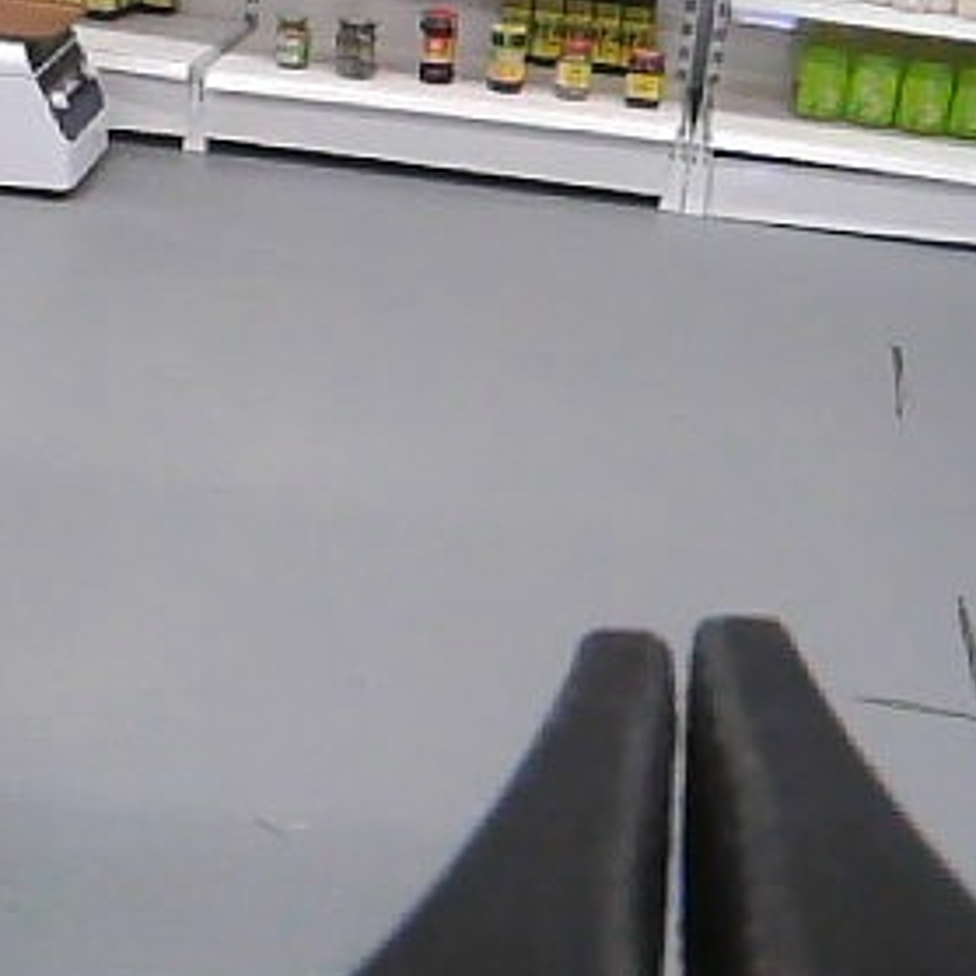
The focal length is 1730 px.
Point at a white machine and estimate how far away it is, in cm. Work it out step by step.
Location: (19, 99)
Endpoints: (22, 1), (22, 187)
Size in the image = 187 − 1 = 186 px
Real size ≈ 32.4 cm
Distance = focal length × real size / size in the image = 1730 × 32.4 / 186 = 301.4 cm
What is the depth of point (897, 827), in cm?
10.6
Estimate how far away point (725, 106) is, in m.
3.462
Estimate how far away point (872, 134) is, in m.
3.353
